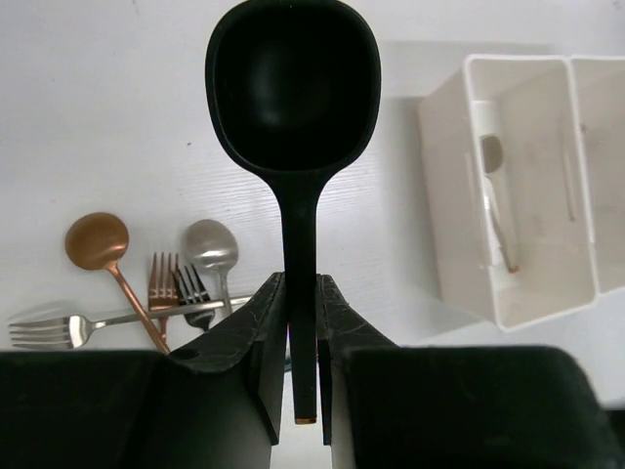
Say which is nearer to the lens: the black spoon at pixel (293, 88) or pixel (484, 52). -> black spoon at pixel (293, 88)
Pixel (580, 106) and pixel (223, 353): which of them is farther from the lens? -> pixel (580, 106)
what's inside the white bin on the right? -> there's a spoon in one of its compartments.
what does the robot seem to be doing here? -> it looks like it's sorting cutlery into a white container.
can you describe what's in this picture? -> a dark gripper holds a black spoon over a white surface, with a few forks and spoons lying in a pile on the left and a white divided container on the right.
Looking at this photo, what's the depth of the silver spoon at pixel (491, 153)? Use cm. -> 45.9
